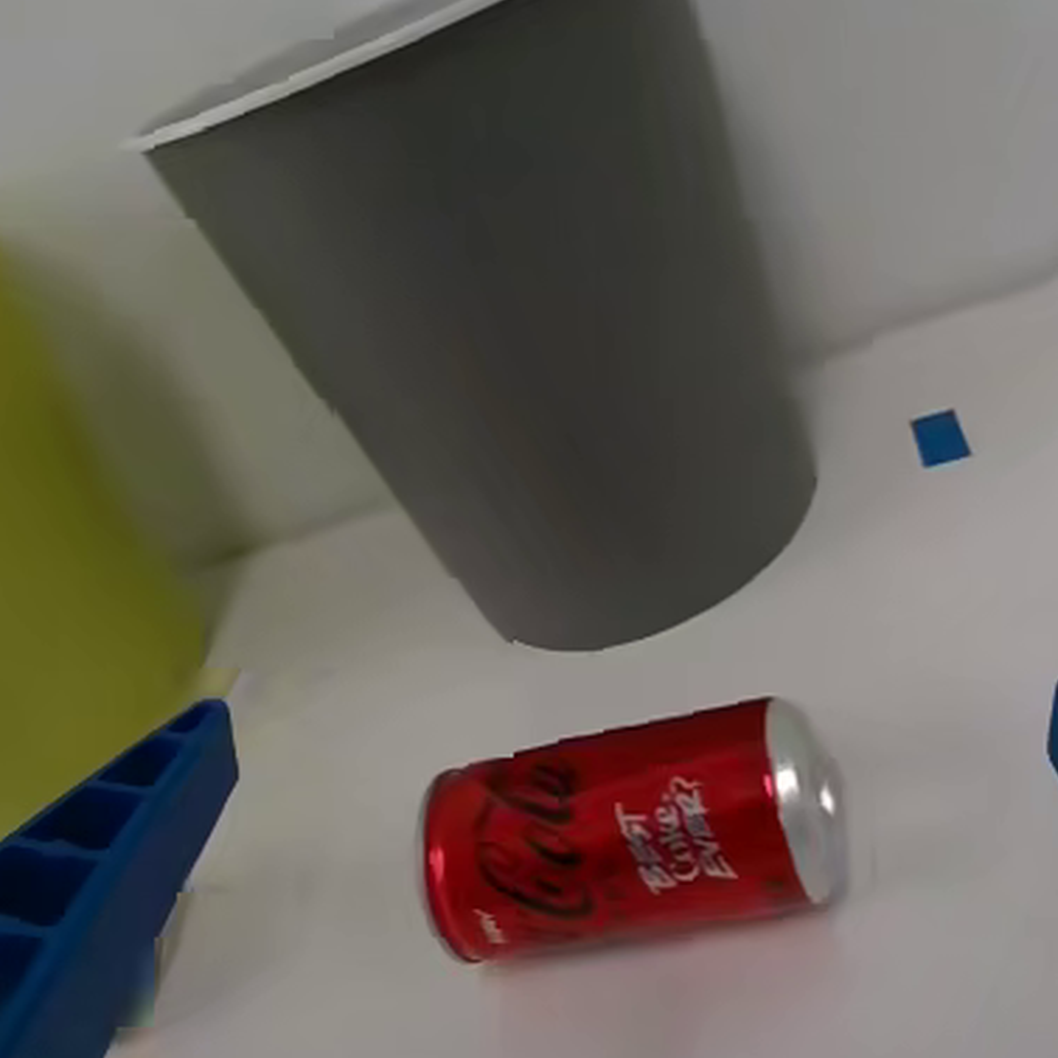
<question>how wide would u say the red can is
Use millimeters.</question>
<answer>54 millimetres</answer>
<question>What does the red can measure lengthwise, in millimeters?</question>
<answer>116 millimetres</answer>
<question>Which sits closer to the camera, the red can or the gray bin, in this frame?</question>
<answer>the red can</answer>
